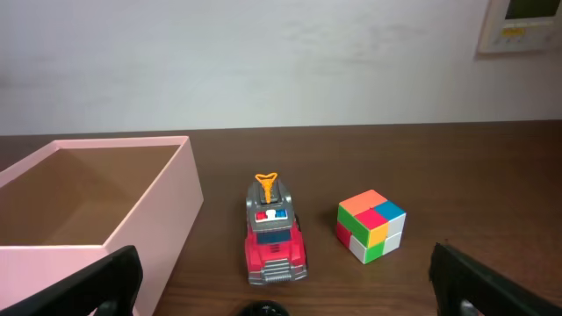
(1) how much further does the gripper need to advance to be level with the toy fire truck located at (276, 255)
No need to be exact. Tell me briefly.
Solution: It's 127 millimetres.
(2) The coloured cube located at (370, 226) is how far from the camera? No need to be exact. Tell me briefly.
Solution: It's 277 millimetres away.
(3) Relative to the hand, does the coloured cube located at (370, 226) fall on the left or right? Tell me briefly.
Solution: Right.
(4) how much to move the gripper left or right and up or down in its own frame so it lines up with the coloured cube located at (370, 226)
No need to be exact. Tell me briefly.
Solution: The gripper should go 88 millimetres right and 106 millimetres down.
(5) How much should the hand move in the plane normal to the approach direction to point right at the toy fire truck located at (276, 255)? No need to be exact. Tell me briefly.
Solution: It's 3 millimetres left and 119 millimetres down.
